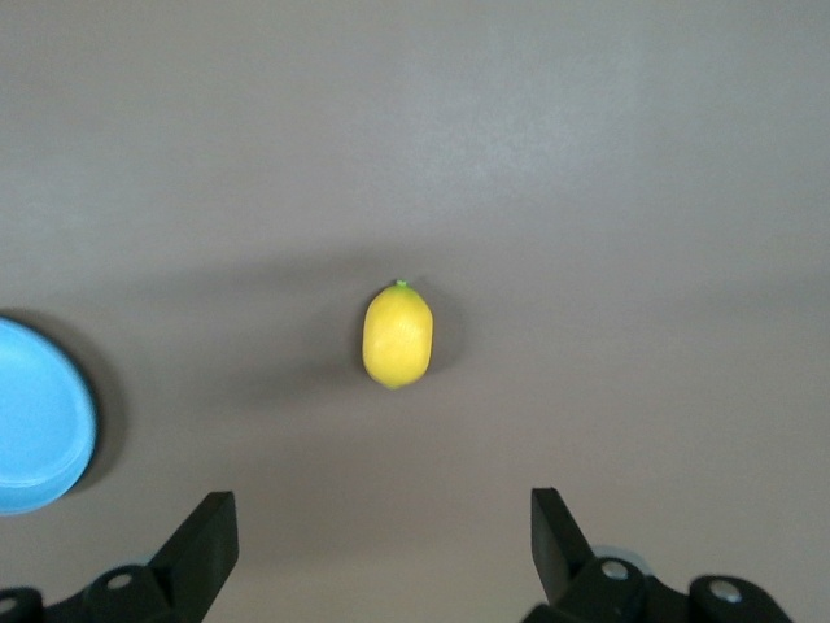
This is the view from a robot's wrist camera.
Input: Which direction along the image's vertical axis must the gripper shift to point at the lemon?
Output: up
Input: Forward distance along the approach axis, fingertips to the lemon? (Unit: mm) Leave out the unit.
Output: 259
